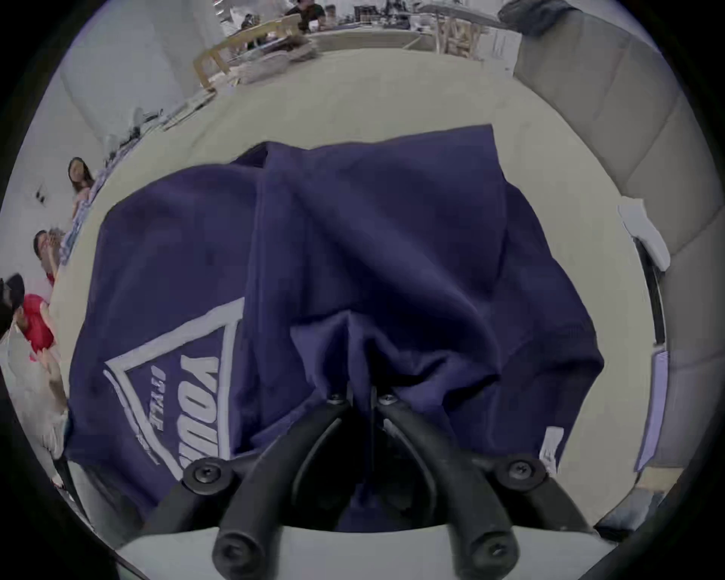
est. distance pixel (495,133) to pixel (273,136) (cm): 26.8
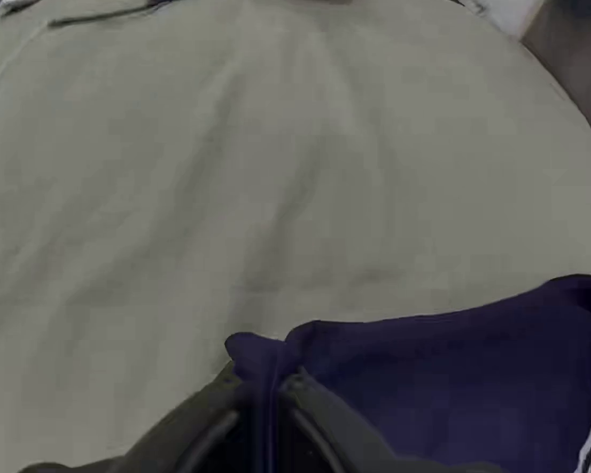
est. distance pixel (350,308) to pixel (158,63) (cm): 23.6
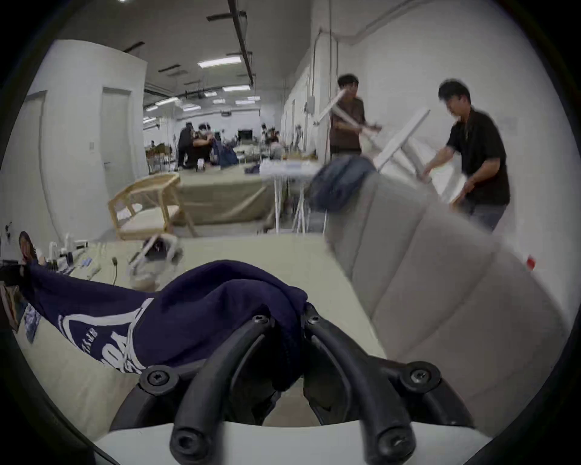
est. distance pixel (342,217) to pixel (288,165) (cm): 67.9
